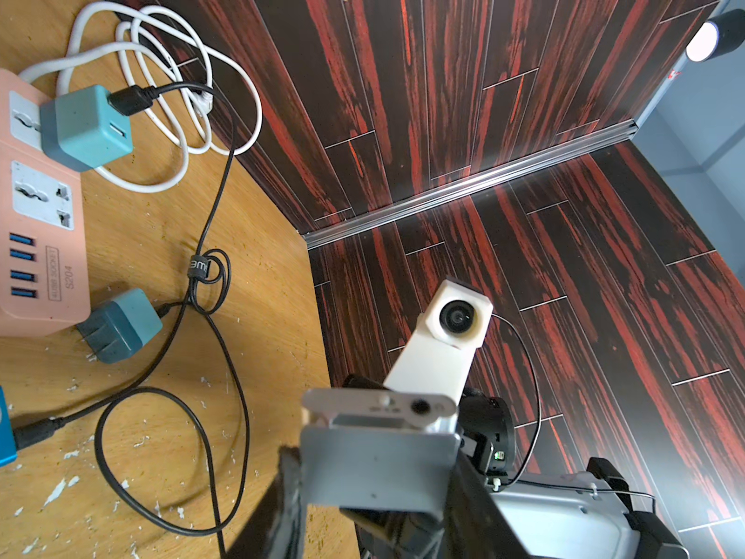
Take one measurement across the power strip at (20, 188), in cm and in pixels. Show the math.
True span ≈ 16.1 cm
Edge pixels: (20, 78), (20, 336)
Span in the image = 336 - 78 = 258 px
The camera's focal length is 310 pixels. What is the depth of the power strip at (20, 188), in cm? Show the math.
Depth = focal length · true span / span in the image = 310 · 16.1 / 258 = 19.3 cm
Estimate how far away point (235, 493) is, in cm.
33.8
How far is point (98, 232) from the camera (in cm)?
26.7
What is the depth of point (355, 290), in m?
0.854
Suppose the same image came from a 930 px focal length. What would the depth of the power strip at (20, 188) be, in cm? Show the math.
Depth = focal length · true span / span in the image = 930 · 16.1 / 258 = 58.0 cm
